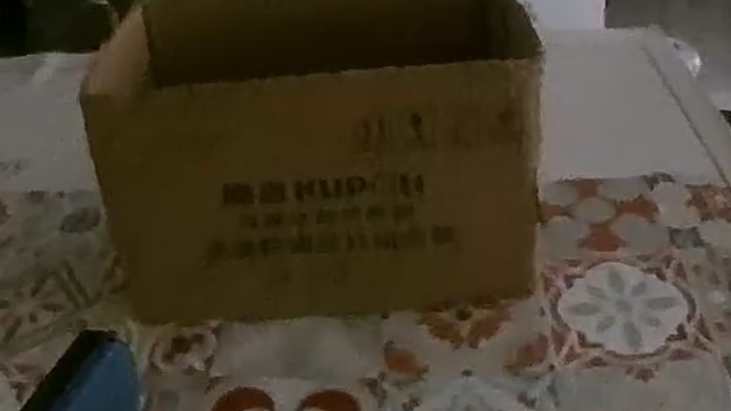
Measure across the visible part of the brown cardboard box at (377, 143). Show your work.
Real span ≈ 22.3 cm
Edge pixels: (94, 166), (538, 131)
Span in pixels = sqrt((538 - 94)^2 + (166 - 131)^2) = 445 px
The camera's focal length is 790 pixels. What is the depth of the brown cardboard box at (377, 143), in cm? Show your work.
Distance = focal length * real span / span in pixels = 790 * 22.3 / 445 = 39.6 cm
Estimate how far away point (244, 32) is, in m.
0.49
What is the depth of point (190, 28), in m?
0.49
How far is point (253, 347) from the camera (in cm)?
40.8
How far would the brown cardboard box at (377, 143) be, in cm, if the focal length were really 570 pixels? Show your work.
Distance = focal length * real span / span in pixels = 570 * 22.3 / 445 = 28.6 cm
